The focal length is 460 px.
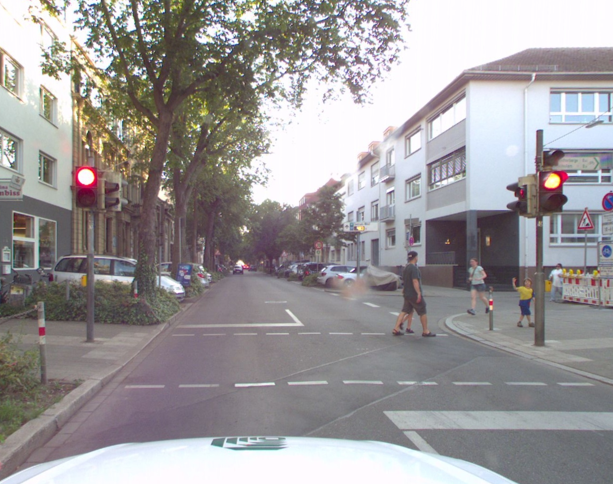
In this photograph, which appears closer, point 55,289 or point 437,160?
point 55,289

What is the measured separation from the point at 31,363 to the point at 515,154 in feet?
81.0

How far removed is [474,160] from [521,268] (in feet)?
19.0

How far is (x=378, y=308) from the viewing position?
15.0 meters

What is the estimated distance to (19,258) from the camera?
57.3 feet

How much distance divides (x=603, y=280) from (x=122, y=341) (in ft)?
50.9

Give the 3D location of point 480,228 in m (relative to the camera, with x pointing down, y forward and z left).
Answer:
(-0.67, 28.46, -9.86)

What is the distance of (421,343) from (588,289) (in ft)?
37.2

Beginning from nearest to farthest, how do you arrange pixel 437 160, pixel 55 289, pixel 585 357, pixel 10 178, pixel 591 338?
1. pixel 585 357
2. pixel 591 338
3. pixel 55 289
4. pixel 10 178
5. pixel 437 160

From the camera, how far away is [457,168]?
98.4ft

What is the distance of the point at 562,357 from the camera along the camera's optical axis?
26.3ft

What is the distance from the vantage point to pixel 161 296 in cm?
1237

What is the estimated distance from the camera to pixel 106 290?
11558 mm

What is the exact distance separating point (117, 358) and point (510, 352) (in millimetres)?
6718

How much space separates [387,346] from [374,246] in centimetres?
3268

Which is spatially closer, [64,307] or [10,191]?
[64,307]

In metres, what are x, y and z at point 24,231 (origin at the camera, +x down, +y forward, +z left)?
(-0.48, 18.89, 12.74)

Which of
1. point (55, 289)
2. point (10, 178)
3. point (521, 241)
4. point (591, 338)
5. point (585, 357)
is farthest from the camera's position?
point (521, 241)

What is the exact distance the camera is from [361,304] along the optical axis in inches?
640

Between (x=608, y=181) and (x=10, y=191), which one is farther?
(x=608, y=181)

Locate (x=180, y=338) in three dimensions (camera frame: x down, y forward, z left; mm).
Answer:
(1953, 8954, 2616)

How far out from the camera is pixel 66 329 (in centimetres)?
899

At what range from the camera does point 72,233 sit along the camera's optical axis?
2135 centimetres
